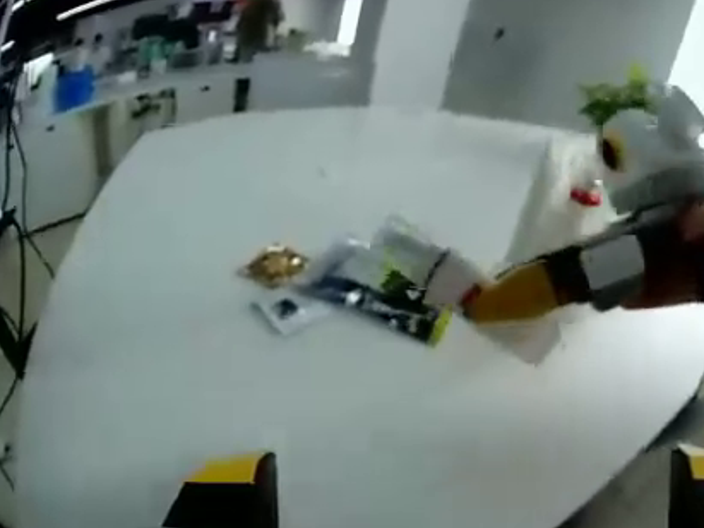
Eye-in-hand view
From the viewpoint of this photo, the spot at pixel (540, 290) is 16.4 cm away.
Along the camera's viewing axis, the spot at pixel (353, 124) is 93.3 cm out.
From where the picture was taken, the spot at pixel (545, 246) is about 33.6 cm away.
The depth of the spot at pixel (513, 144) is 95.5 cm.
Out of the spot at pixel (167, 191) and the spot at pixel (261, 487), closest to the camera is the spot at pixel (261, 487).
